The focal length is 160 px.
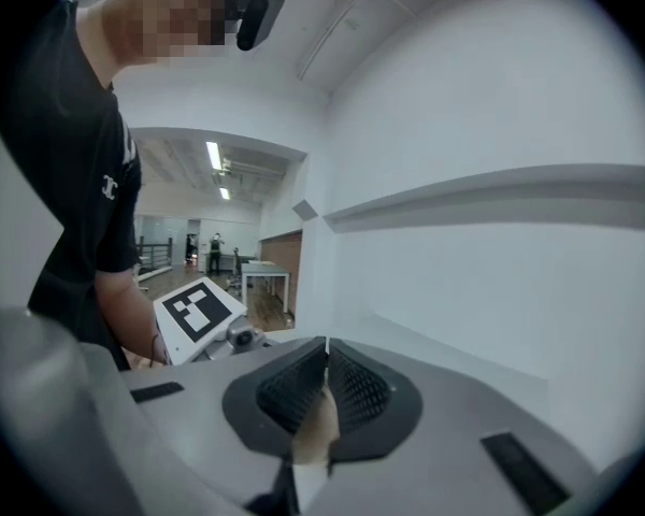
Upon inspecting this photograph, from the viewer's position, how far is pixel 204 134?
114.2cm

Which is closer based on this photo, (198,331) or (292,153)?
(198,331)

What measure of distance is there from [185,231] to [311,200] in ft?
19.026

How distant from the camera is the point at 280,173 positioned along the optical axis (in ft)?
11.103

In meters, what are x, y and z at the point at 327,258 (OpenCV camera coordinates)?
(0.049, 0.006, 1.652)

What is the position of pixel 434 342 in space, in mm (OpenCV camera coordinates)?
(576, 433, 676)

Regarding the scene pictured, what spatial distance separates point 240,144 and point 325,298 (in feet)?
6.079

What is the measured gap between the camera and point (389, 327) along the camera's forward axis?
87.9 cm

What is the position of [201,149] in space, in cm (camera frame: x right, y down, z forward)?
(-290.3, -259.9, 296.5)

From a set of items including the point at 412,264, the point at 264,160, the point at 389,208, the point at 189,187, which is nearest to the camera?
the point at 412,264

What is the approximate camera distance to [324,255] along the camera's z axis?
1640 mm

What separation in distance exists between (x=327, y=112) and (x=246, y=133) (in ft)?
3.479

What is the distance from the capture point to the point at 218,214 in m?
5.165

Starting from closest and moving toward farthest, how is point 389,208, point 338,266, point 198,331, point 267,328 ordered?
1. point 198,331
2. point 389,208
3. point 338,266
4. point 267,328

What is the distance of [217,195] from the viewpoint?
5.088 metres

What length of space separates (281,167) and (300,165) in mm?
2076

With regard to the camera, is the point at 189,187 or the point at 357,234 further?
the point at 189,187

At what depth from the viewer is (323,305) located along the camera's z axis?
167.6 centimetres

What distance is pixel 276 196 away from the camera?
3.789 metres

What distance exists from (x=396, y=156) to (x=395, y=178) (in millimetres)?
150

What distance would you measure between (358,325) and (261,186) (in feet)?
16.340

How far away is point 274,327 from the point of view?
2618 mm

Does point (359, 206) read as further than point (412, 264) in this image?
Yes
